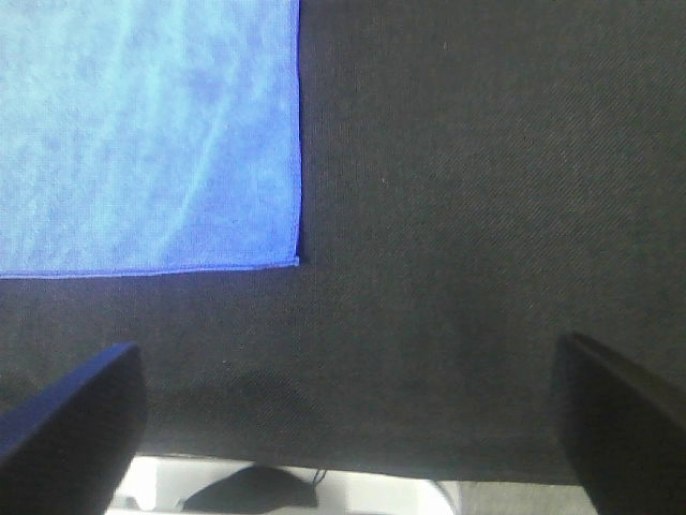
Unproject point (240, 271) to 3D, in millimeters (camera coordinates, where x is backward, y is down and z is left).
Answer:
(-326, 20, 62)

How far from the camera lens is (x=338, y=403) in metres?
0.304

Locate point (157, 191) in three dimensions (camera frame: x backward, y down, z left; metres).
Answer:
(-0.346, -0.030, 0.120)

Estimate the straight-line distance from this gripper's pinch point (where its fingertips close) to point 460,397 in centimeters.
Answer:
18.5

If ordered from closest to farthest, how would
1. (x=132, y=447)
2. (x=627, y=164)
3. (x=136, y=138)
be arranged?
(x=132, y=447) < (x=627, y=164) < (x=136, y=138)

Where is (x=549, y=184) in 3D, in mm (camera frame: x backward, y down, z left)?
(-286, -29, -109)

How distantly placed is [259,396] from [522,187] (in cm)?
19.0

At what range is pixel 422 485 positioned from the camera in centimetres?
29.2

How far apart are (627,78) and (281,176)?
196mm

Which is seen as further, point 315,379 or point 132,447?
point 315,379

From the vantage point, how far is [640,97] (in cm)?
27.9

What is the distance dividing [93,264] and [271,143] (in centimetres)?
14.3

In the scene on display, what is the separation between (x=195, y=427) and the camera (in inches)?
12.75

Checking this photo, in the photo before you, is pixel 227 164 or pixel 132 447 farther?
pixel 227 164

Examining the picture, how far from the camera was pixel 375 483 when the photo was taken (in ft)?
0.978

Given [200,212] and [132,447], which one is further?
[200,212]

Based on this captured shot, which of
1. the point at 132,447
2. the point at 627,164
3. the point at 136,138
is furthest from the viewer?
the point at 136,138

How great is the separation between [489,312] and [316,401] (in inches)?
4.30

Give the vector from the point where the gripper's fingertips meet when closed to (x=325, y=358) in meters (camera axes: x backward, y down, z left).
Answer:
(-0.187, 0.037, 0.010)

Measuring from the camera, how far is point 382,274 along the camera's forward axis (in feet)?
0.996

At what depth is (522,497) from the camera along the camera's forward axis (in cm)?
27.9

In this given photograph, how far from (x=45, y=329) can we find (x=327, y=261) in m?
0.199

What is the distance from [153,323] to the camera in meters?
0.338

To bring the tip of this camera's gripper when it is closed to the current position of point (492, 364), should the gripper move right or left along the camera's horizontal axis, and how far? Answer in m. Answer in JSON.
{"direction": "right", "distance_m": 0.079}

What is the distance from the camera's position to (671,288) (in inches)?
10.48

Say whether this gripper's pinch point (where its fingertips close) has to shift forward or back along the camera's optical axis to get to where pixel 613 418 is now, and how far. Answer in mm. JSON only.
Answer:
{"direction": "back", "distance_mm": 24}

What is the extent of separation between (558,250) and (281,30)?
20.9 cm
